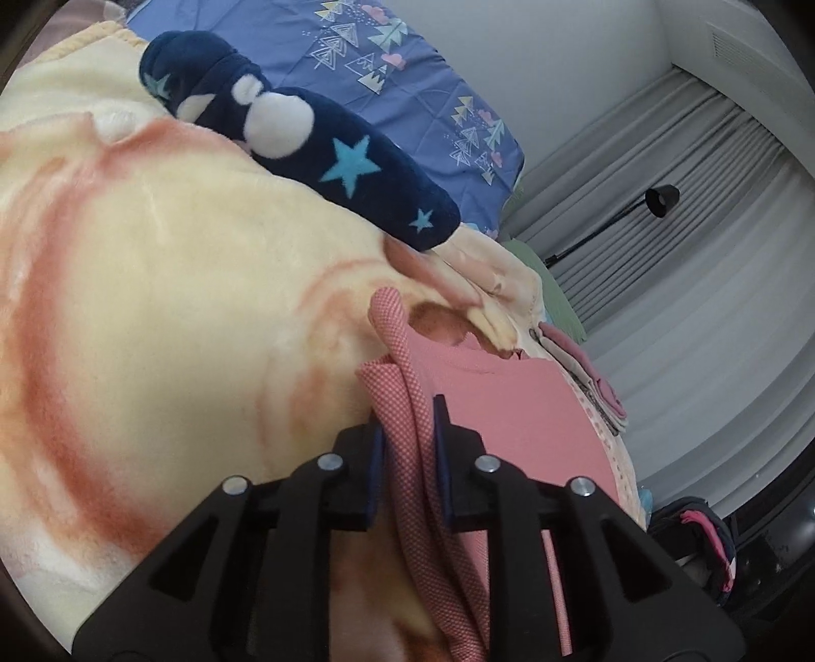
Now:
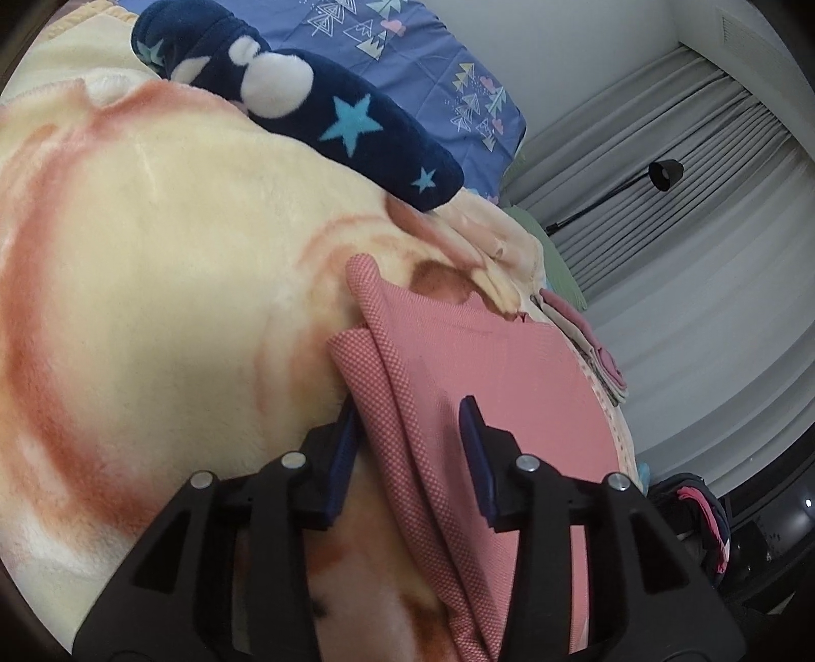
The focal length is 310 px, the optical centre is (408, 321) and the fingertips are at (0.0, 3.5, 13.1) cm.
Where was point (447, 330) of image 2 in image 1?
[448, 369]
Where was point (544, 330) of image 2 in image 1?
[540, 365]
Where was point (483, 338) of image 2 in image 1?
[480, 377]
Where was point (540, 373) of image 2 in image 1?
[535, 411]
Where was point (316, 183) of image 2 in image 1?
[315, 227]
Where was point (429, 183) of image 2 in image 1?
[426, 224]
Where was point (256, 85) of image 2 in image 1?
[259, 125]
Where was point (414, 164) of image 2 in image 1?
[412, 205]
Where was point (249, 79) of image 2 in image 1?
[251, 119]
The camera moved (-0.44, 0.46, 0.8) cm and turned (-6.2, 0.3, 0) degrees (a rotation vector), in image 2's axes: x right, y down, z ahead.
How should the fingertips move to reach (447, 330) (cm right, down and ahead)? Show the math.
In image 1: (448, 369)
Lens distortion: small
With the camera's turn undone = (448, 369) rotated by (6.2, -0.3, 0) degrees = (446, 335)
Disparity in y = 335 - 330 = 5 px, too small to triangulate
Depth by eye ≈ 17.8 cm
Right of the camera = (x - centre x) × depth / focal length = (447 - 408) × 17.8 / 310 = 2.2 cm
Down from the camera = (y - centre y) × depth / focal length = (330 - 321) × 17.8 / 310 = 0.5 cm
Offset = (right, down, depth) - fingertips = (2.2, 0.5, 17.8) - (0.0, 3.5, 13.1) = (2.2, -3.0, 4.7) cm
Between the fingers? no
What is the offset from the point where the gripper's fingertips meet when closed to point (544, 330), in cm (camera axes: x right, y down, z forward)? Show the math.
In image 1: (540, 365)
Lens distortion: small
With the camera's turn undone = (540, 365) rotated by (6.2, -0.3, 0) degrees = (537, 331)
Disparity in x = 537 - 544 = -7 px, too small to triangulate
Depth by eye ≈ 32.4 cm
Right of the camera ≈ 15.3 cm
Down from the camera ≈ 1.0 cm
Offset = (right, down, depth) - fingertips = (15.3, 1.0, 32.4) - (0.0, 3.5, 13.1) = (15.3, -2.5, 19.3) cm
Between the fingers? no
